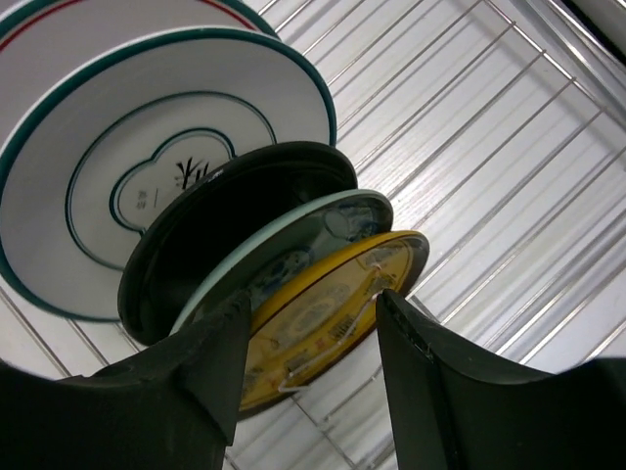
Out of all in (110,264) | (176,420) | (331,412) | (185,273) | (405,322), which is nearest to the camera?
(176,420)

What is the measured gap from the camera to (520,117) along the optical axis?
0.29 metres

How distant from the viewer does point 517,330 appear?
0.28 meters

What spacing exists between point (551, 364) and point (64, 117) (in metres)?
0.32

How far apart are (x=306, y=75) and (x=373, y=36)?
0.491ft

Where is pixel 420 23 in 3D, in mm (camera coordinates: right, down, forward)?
(81, -170, 303)

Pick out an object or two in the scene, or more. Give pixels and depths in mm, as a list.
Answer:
- dish rack (489, 147): 292 mm
- yellow plate (328, 323): 216 mm
- black plate (220, 230): 169 mm
- white plate (147, 147): 172 mm
- pale teal patterned plate (293, 257): 165 mm

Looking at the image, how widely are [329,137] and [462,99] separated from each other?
0.13 metres

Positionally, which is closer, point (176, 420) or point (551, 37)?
point (176, 420)

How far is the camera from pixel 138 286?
0.17 m

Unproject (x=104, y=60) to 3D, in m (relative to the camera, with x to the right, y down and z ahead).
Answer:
(-0.071, -0.059, 0.127)

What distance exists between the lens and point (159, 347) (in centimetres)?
9.1

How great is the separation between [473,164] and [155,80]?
23.1 cm

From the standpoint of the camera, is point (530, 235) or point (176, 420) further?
point (530, 235)

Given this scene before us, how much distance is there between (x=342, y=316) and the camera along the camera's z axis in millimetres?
218

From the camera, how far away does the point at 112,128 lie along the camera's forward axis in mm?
155

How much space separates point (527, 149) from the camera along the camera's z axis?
0.952 feet

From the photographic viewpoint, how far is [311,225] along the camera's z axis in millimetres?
163
